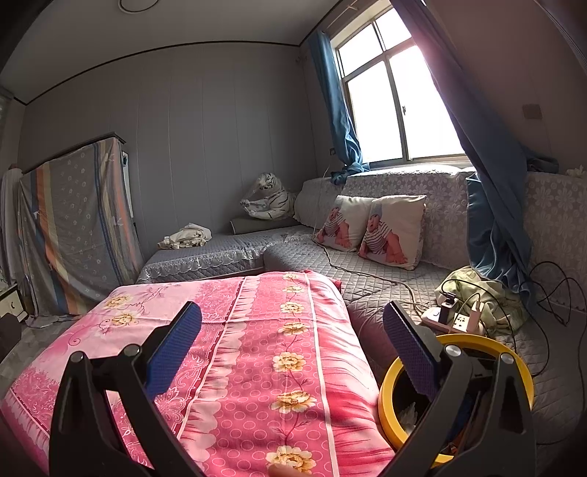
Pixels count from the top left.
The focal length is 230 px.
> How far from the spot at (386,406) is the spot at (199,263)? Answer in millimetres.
1498
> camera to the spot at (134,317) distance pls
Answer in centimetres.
45.9
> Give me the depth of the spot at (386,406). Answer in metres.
0.222
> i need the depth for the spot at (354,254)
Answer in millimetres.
1285
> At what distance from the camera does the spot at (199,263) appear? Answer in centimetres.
149.4
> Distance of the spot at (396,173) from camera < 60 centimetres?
no
